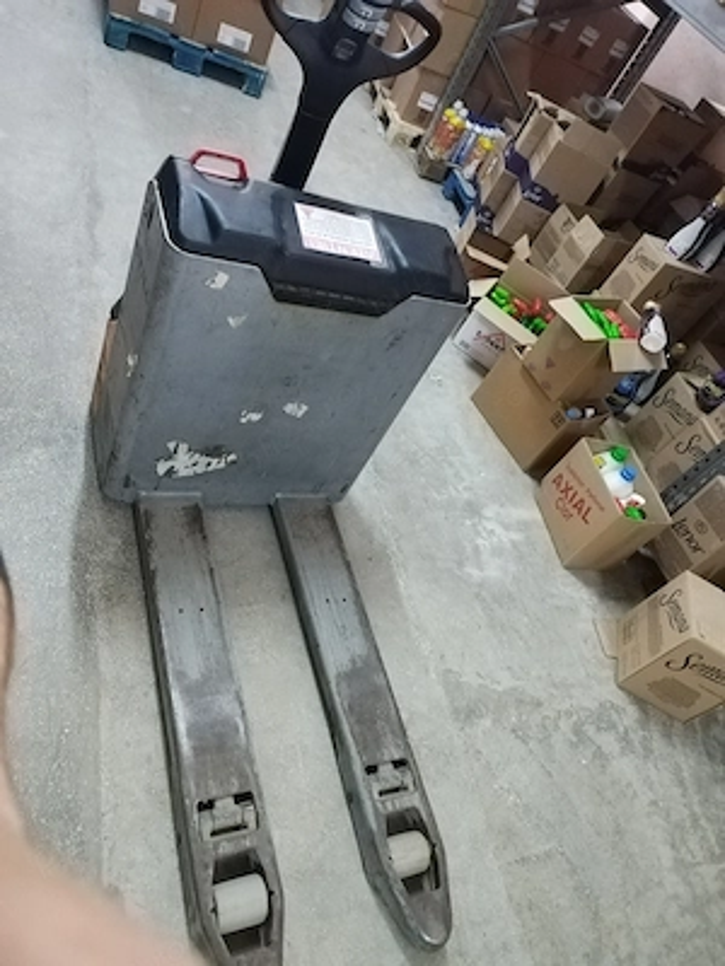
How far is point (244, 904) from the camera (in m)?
1.367
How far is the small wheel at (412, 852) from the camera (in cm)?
160.5
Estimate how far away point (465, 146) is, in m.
3.894
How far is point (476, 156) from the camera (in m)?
3.852
